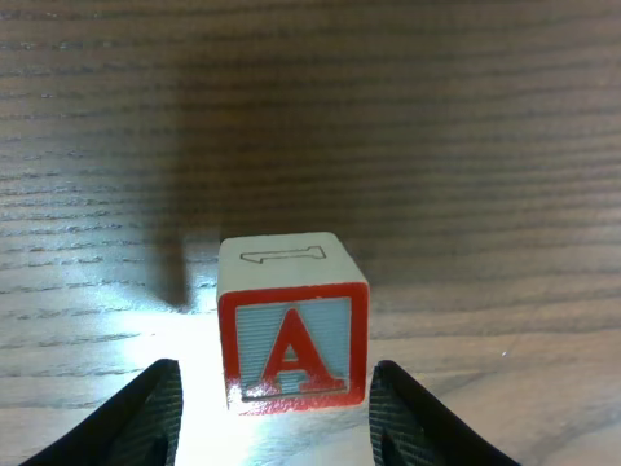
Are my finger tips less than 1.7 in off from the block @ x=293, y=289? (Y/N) Y
